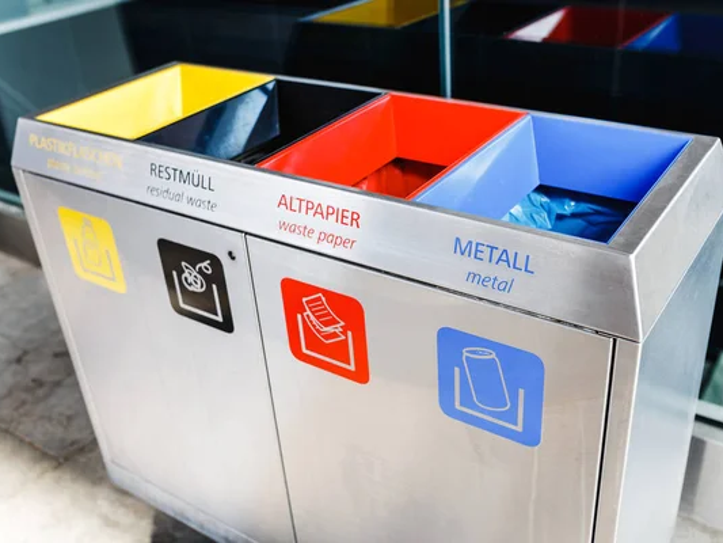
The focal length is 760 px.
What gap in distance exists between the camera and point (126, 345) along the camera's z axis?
1.49m

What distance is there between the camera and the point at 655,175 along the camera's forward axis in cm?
113

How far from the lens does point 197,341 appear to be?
134 centimetres

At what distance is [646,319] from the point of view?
84 centimetres

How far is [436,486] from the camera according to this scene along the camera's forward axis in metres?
1.14

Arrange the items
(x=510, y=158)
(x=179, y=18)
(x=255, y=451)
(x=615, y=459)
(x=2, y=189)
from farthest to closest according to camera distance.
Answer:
(x=2, y=189) > (x=179, y=18) > (x=255, y=451) > (x=510, y=158) > (x=615, y=459)

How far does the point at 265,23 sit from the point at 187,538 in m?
1.28

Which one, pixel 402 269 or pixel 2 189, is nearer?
pixel 402 269

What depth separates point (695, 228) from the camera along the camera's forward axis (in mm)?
971

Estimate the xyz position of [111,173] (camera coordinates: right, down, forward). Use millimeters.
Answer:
(-420, -166, 1279)

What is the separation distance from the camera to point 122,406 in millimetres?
1618

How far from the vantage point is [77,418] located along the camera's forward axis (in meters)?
2.09

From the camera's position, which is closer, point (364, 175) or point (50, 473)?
point (364, 175)

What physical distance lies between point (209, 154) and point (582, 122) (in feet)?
2.34

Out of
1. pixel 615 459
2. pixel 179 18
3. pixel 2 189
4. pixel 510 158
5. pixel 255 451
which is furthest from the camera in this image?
pixel 2 189

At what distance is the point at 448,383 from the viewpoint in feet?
3.37

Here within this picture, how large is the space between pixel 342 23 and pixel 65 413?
1293 mm

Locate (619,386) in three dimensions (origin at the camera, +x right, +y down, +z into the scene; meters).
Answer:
(0.30, 0.13, 0.88)

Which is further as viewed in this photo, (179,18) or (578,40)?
(179,18)

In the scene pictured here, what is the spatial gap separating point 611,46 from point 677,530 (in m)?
1.03

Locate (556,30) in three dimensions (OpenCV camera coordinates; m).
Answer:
(0.43, -0.53, 1.66)

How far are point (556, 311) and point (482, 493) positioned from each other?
13.8 inches

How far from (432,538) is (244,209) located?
1.96 ft
